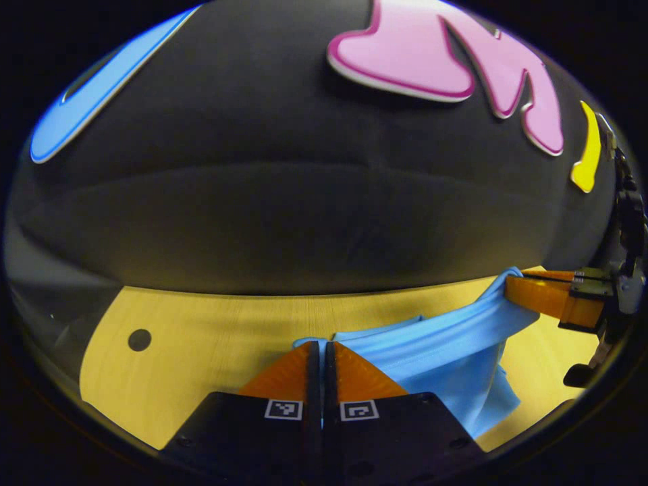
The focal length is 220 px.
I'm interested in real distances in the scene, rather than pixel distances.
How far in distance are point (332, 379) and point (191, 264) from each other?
0.22 meters

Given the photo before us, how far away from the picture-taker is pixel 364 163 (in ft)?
0.47

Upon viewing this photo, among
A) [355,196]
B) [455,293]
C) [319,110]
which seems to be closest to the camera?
[319,110]

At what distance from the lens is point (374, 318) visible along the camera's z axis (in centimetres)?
30.4

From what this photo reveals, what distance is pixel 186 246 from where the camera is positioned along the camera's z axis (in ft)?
0.64

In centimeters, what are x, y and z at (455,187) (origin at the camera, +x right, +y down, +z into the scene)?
(11.9, -5.8, 16.6)

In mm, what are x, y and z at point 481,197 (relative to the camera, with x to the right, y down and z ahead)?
(160, -54, 176)

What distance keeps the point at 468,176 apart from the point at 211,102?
0.697ft

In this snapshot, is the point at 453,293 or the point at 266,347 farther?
the point at 453,293

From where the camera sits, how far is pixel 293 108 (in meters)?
0.11

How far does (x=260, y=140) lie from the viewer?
12.3 cm

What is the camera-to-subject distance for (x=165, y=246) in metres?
0.19

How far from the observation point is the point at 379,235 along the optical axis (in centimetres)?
20.8

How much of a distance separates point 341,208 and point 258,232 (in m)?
0.08

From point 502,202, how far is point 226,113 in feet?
0.91

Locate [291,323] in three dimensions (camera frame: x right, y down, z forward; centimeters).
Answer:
(-4.8, 13.1, 29.1)

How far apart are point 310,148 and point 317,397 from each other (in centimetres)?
15.8

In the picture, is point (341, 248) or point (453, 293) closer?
point (341, 248)

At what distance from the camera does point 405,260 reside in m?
0.25

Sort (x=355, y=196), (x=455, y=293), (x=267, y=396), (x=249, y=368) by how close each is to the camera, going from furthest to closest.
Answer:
(x=455, y=293), (x=249, y=368), (x=355, y=196), (x=267, y=396)

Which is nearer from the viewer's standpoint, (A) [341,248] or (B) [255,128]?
(B) [255,128]

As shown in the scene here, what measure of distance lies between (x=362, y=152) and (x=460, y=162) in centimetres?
8.9

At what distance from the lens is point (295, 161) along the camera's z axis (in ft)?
0.46
